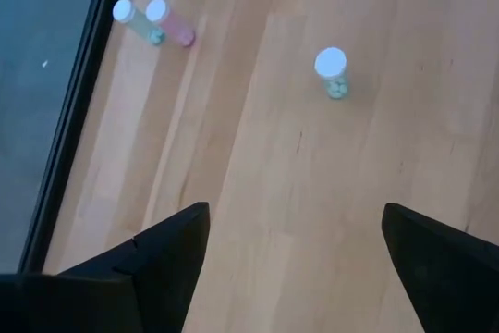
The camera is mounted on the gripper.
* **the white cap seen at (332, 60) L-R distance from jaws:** 4 centimetres right
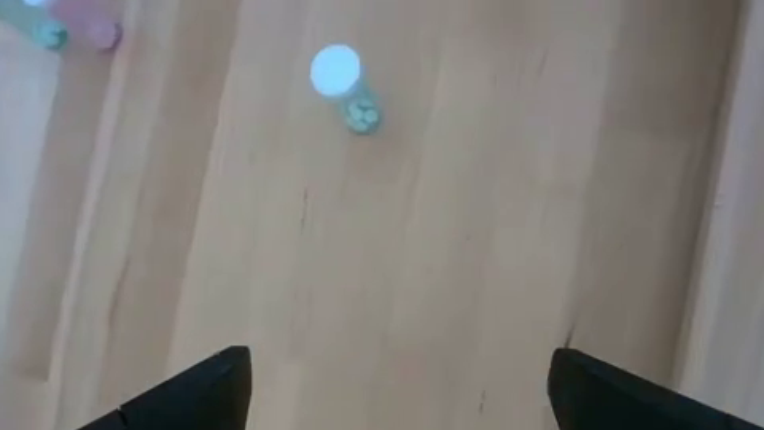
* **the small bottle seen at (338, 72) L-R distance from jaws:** 2 centimetres left
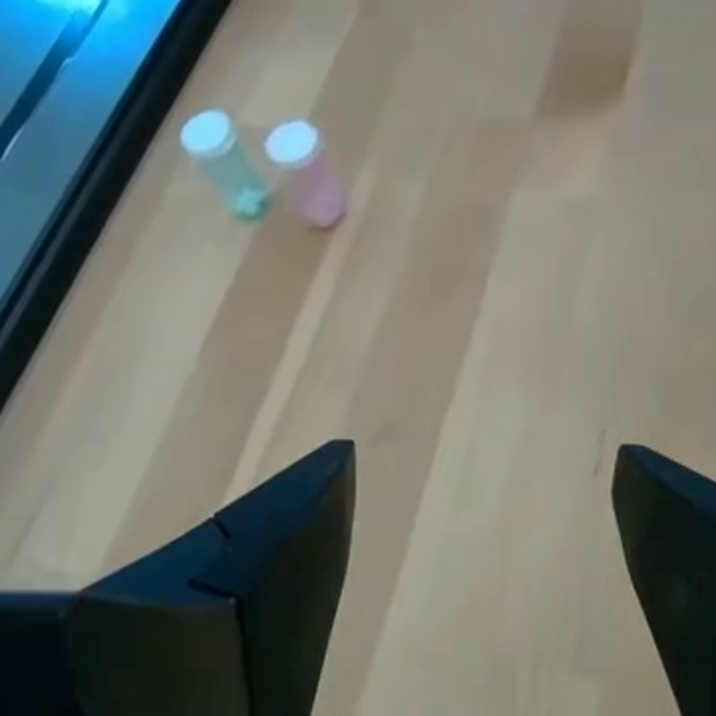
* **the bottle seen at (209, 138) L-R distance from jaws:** 12 centimetres left
